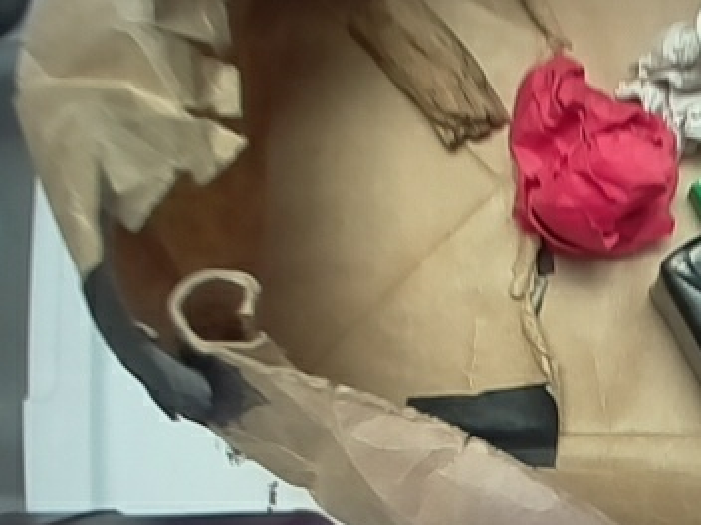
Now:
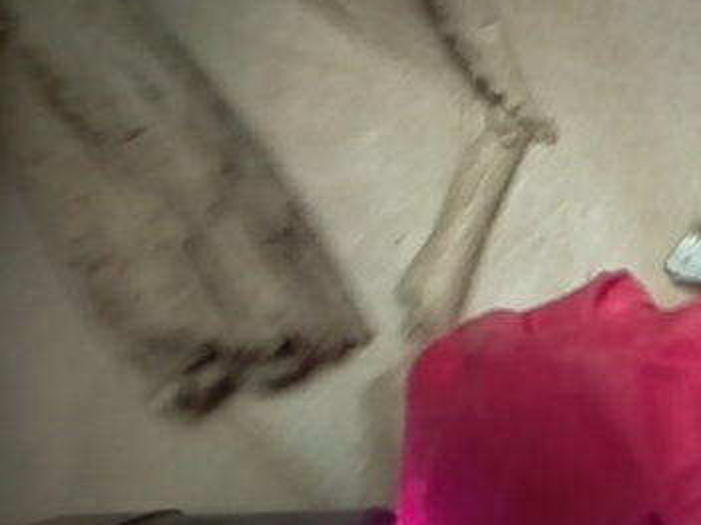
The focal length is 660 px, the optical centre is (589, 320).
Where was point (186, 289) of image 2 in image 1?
[459, 100]
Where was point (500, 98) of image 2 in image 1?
[549, 32]
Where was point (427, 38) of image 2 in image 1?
[523, 14]
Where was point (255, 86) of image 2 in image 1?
[464, 35]
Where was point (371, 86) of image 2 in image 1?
[504, 32]
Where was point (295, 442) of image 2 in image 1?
[488, 157]
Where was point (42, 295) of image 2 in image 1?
[396, 113]
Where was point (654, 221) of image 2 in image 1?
[610, 75]
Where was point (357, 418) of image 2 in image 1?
[508, 148]
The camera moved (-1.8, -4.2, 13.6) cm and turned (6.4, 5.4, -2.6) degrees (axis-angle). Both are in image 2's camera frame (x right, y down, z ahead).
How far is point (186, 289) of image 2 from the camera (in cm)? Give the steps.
Match in image 1: (459, 100)
Lens distortion: too large to triangulate
Depth: about 5.7 cm
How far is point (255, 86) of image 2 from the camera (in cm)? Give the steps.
Match in image 1: (464, 35)
Lens distortion: too large to triangulate
Depth: about 7.1 cm
